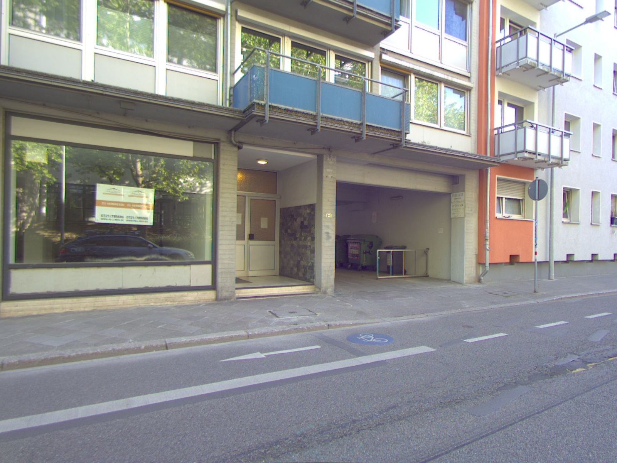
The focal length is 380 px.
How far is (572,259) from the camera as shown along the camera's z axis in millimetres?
15106

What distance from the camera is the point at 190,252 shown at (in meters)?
9.88

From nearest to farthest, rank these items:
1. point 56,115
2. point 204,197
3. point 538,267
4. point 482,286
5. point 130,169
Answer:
1. point 56,115
2. point 204,197
3. point 130,169
4. point 482,286
5. point 538,267

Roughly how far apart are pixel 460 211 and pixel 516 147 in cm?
246

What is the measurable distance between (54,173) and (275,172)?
8088 mm

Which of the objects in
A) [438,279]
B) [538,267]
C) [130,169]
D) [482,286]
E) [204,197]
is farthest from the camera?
[538,267]

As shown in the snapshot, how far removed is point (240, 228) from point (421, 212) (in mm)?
6674

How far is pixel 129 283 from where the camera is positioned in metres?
7.49

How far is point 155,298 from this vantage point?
7682 mm

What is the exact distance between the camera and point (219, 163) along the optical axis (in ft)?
27.0

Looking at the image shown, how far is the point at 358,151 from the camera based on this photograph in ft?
32.6

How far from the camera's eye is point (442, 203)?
1289cm

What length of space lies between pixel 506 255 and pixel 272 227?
8259 mm

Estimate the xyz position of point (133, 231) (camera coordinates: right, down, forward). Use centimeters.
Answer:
(-918, 0, 2027)

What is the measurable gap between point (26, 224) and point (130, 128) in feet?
19.2

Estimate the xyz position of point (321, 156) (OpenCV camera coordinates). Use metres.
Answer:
(0.32, -1.78, 9.44)

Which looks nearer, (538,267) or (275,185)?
(275,185)

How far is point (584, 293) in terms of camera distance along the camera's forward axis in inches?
426

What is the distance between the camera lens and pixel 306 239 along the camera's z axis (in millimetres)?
9889

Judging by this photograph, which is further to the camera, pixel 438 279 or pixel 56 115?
pixel 438 279

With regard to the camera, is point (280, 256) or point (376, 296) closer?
point (376, 296)

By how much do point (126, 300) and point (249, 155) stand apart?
4479 mm

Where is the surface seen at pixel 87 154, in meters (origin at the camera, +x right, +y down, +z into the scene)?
(-4.56, -1.52, 8.03)
